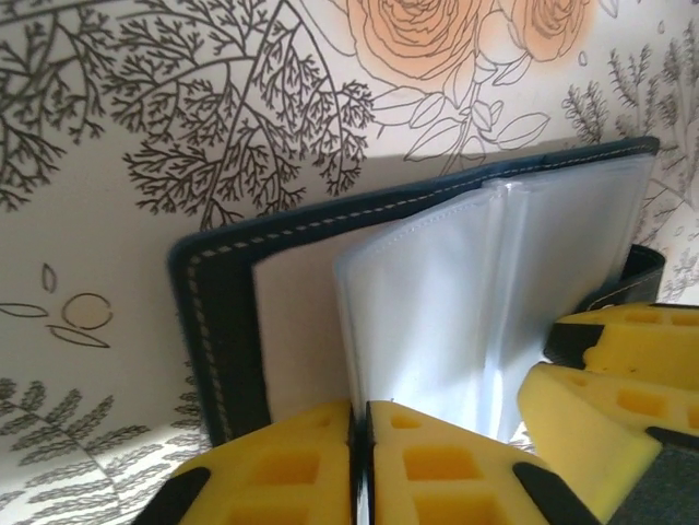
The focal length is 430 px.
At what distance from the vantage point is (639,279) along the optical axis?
156 mm

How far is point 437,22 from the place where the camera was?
0.090m

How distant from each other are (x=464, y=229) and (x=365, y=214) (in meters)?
0.029

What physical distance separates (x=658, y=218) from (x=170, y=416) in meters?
0.193

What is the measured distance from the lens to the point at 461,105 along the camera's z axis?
101 mm

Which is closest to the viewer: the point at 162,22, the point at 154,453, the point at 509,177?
the point at 162,22

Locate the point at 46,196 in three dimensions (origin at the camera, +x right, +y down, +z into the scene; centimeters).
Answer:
(-4.8, -1.0, 6.6)

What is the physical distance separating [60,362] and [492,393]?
12.0 centimetres

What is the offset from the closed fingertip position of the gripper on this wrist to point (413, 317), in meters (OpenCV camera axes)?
(0.013, -0.021, 0.012)

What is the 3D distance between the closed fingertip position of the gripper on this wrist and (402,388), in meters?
0.020

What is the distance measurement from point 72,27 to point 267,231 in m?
0.043

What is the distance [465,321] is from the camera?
12.0cm

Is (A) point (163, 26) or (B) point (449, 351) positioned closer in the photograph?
(A) point (163, 26)

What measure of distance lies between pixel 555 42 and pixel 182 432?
132mm

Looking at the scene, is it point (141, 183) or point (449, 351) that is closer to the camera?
point (141, 183)

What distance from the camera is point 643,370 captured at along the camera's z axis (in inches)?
5.32

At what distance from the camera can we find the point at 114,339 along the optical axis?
79mm

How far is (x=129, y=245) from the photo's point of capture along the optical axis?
2.93 inches

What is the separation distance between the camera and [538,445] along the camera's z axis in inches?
4.59

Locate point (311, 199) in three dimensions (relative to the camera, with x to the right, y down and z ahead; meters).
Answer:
(-0.009, -0.013, 0.090)

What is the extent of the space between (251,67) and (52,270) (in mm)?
48

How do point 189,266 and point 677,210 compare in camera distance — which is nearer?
point 189,266

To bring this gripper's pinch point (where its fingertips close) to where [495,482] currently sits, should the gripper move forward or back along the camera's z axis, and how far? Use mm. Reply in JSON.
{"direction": "back", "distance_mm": 36}

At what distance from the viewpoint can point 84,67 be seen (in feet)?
0.205

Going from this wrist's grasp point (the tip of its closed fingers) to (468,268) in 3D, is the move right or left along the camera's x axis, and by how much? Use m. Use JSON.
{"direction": "right", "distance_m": 0.029}

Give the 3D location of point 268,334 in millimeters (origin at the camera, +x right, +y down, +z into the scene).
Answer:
(-18, 15, 90)

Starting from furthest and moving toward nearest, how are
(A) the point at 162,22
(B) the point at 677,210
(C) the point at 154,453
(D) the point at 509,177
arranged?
(B) the point at 677,210
(D) the point at 509,177
(C) the point at 154,453
(A) the point at 162,22
